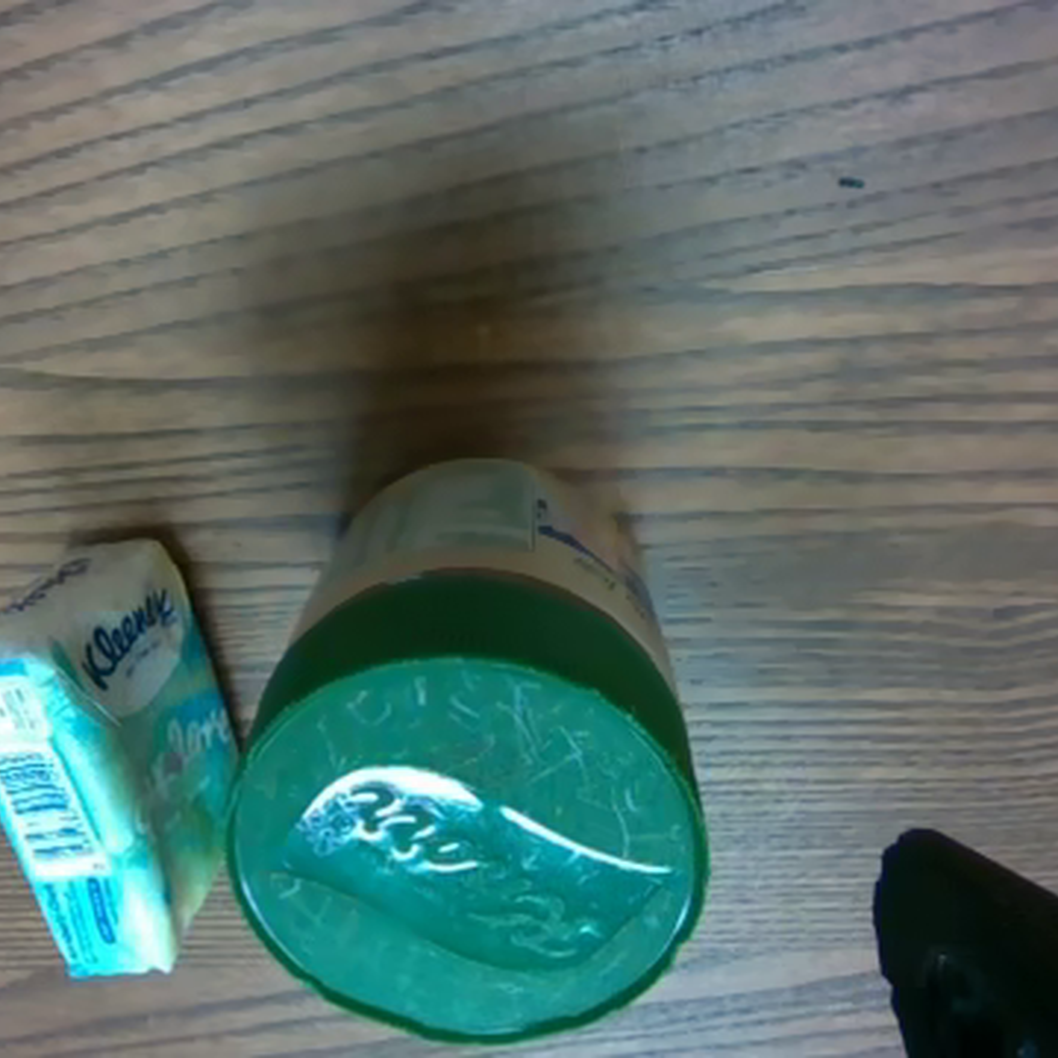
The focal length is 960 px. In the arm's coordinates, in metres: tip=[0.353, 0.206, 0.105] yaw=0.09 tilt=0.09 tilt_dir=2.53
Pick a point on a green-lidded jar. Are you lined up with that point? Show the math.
Green-lidded jar: pixel (465, 839)
Spot straight below the gripper: (434, 727)
Offset right in the image ~ 0.005 m
Offset up in the image ~ -0.016 m
Image right, in the arm's axes = (cos(yaw), sin(yaw)) = (cos(0.09), sin(0.09)) = (0.996, 0.090)
Image up, in the arm's axes = (-sin(yaw), cos(yaw)) = (-0.090, 0.996)
Move = offset right * image right + offset up * image up = 0.005 * (0.996, 0.090) + (-0.016) * (-0.090, 0.996) = (0.006, -0.015) m
New position = tip + move = (0.353, 0.206) + (0.006, -0.015) = (0.359, 0.191) m
Length of the move = sqrt(0.006**2 + (-0.015)**2) = 0.016 m
Lined up (within 0.02 m)? 0.016 < 0.02, so yes
